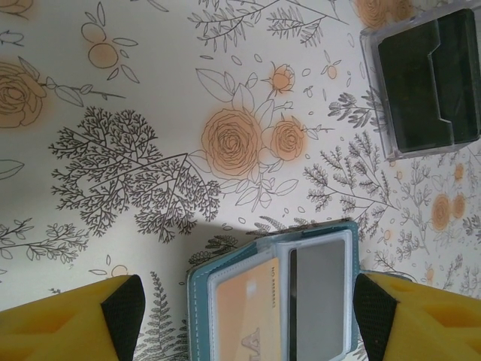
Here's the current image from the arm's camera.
[INFO] gripper tip distance to the tan card at [245, 316]: 7cm.
